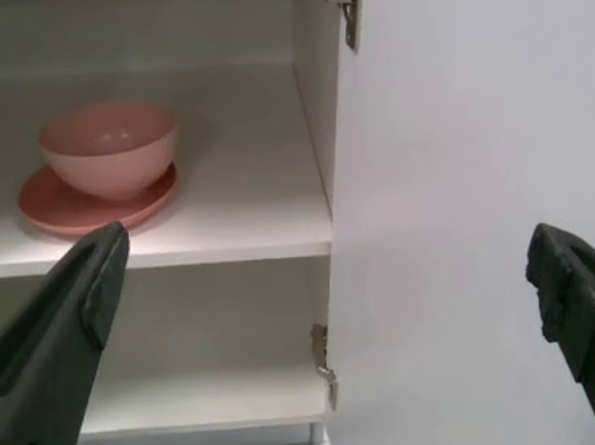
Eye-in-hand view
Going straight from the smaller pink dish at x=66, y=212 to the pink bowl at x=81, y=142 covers 10cm.
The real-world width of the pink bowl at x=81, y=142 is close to 13cm.
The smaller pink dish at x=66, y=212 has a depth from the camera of 52cm.
